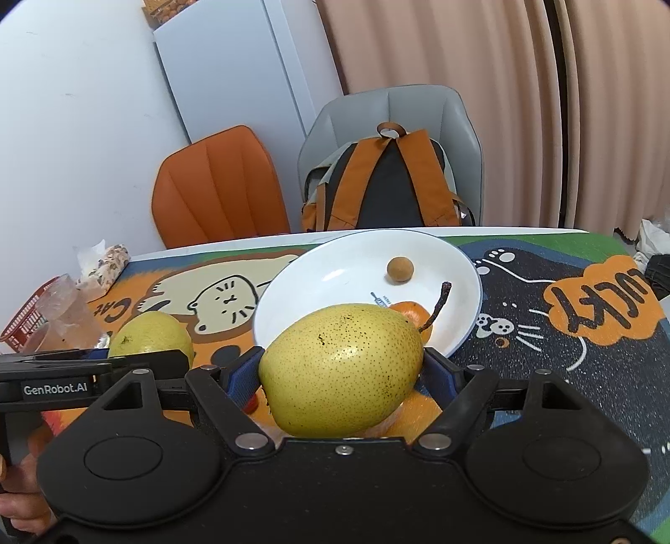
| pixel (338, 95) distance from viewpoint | 119.3 cm |
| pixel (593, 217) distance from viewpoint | 121.2 cm |
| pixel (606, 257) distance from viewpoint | 27.1 cm |
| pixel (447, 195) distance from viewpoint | 58.3 cm |
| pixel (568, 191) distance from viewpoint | 118.4 cm |
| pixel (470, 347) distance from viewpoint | 24.7 cm |
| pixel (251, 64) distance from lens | 83.5 cm |
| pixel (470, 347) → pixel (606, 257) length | 22.0 cm |
